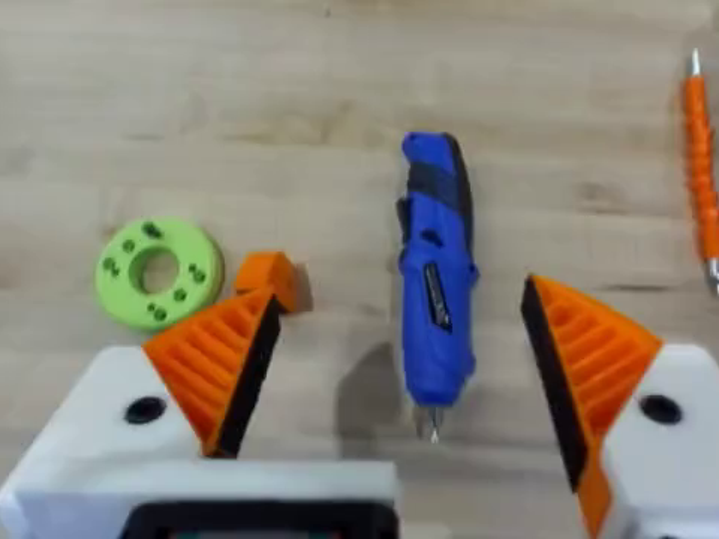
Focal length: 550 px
Q1. Which one is less deep in the scene, the blue screwdriver at column 435, row 285 or the spot at column 99, row 48? Answer in a sentence.
A1. Between the spot at column 99, row 48 and the blue screwdriver at column 435, row 285, the nearer to the camera turns out to be the blue screwdriver at column 435, row 285.

Q2. Which one is less deep in the scene, the spot at column 114, row 175 or the spot at column 441, row 217? Answer in a sentence.
A2. Between the spot at column 441, row 217 and the spot at column 114, row 175, the nearer to the camera turns out to be the spot at column 441, row 217.

Q3. Which one is less deep in the scene, the spot at column 12, row 439 or the spot at column 291, row 62? Answer in a sentence.
A3. Between the spot at column 291, row 62 and the spot at column 12, row 439, the nearer to the camera turns out to be the spot at column 12, row 439.

